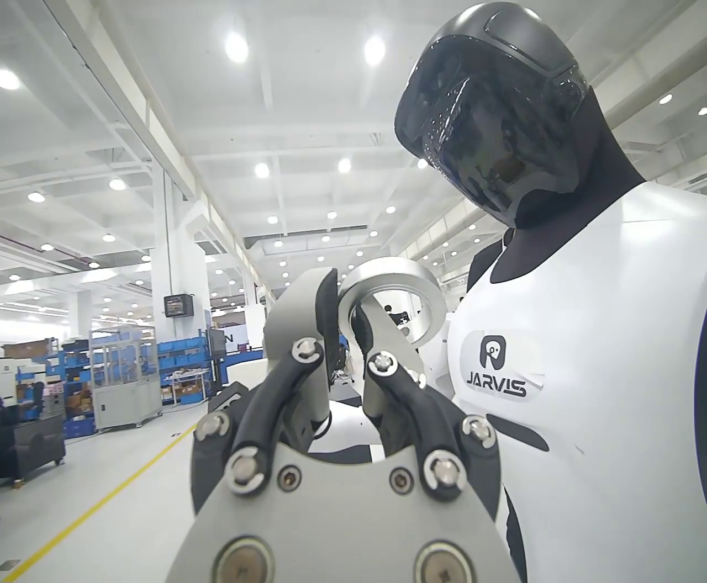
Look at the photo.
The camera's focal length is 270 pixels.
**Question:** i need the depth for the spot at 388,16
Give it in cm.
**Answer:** 349.0

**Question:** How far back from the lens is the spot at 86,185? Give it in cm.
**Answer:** 500.0

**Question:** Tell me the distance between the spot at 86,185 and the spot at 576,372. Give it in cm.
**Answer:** 758.7

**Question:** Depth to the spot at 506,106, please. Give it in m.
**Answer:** 0.243

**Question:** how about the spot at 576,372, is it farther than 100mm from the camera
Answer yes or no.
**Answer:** Yes

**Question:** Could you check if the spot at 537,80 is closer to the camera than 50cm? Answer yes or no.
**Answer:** Yes

